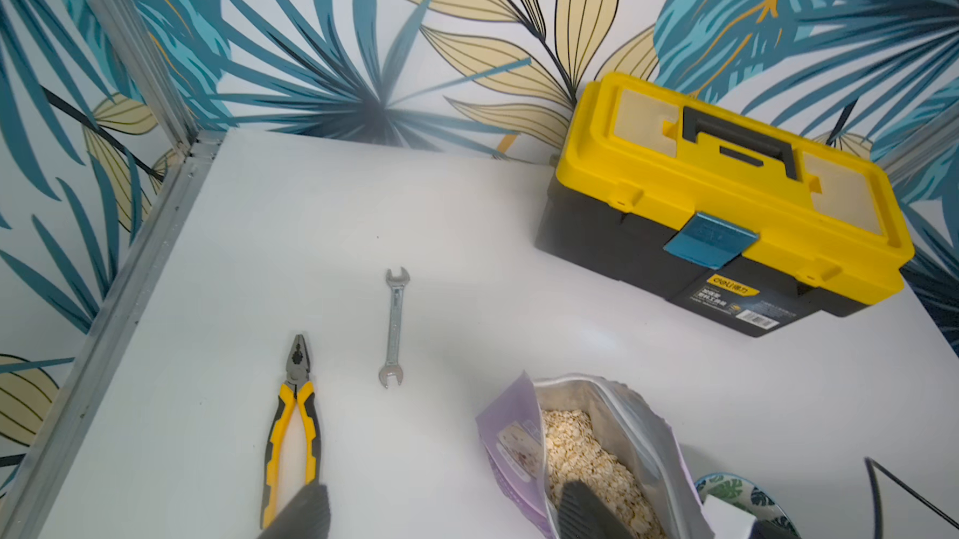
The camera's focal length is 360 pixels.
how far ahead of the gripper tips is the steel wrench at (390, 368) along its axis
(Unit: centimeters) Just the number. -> 27.0
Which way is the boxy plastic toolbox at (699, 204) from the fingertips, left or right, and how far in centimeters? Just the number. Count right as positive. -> 26.8
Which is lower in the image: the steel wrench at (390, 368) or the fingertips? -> the fingertips
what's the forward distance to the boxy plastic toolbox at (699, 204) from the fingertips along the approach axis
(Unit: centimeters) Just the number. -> 31.2
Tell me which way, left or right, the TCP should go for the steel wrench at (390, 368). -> left
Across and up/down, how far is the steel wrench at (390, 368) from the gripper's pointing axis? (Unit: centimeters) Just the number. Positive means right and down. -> -5.9, 17.2
